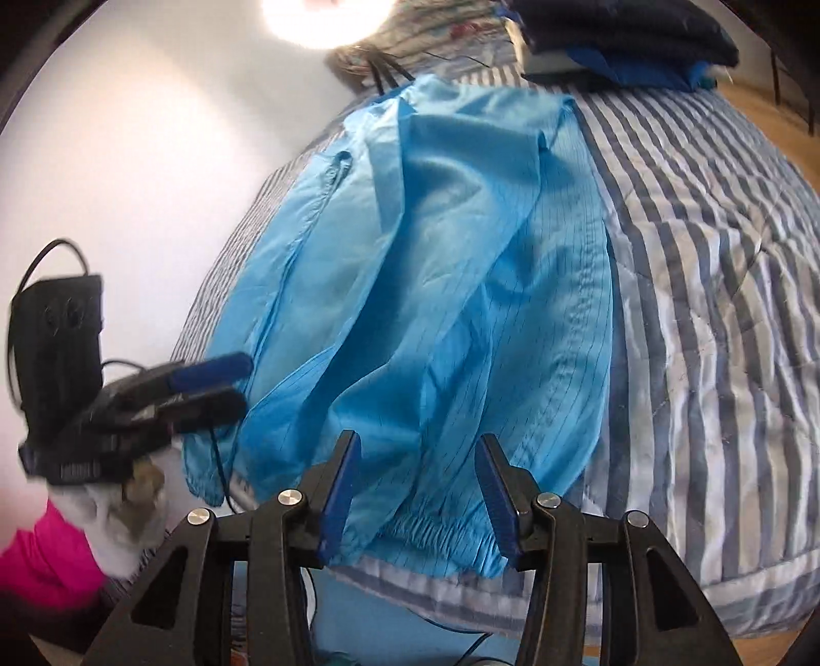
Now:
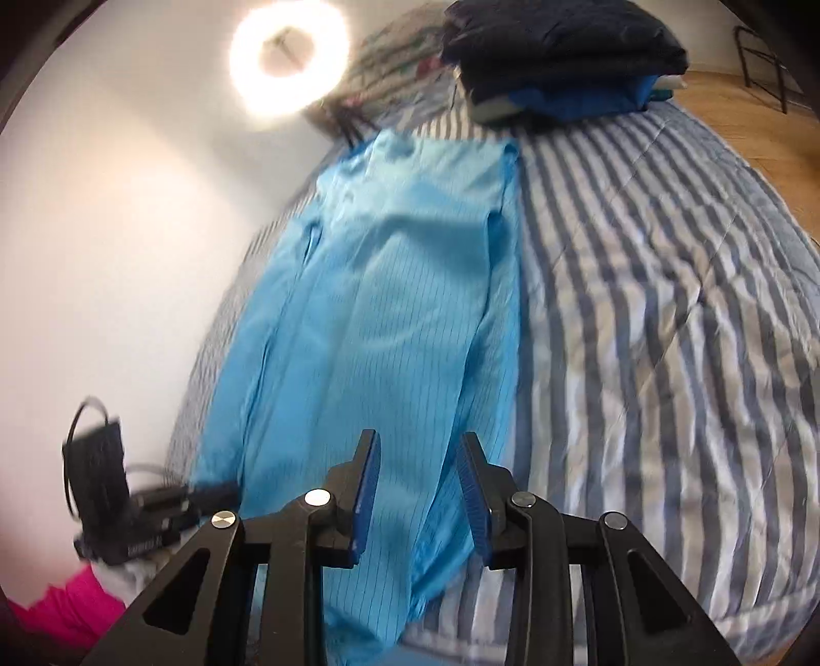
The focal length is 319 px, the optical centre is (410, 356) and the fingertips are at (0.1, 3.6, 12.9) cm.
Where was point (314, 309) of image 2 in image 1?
[347, 228]
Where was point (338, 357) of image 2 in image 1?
[367, 279]
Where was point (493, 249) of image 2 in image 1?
[556, 177]
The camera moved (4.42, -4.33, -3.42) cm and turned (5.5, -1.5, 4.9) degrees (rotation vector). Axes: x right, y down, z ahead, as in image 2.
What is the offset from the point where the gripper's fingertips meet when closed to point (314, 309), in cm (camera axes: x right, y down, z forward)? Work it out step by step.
Match in image 1: (347, 228)
Lens distortion: too large to triangulate
Depth ≈ 33.7 cm
Right of the camera ≈ -10.5 cm
Down from the camera ≈ -5.1 cm
Offset = (right, down, depth) − fingertips = (-10.5, -5.1, 33.7) − (0.1, 3.6, 12.9) = (-10.6, -8.7, 20.8) cm
Between the fingers? no
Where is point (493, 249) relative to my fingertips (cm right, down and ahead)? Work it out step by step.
Match in image 1: (556, 177)
Lens distortion: too large to triangulate
Depth ≈ 23.7 cm
Right of the camera ≈ 6.6 cm
Down from the camera ≈ -8.5 cm
Offset = (right, down, depth) − fingertips = (6.6, -8.5, 23.7) − (0.1, 3.6, 12.9) = (6.5, -12.1, 10.8) cm
Between the fingers? no
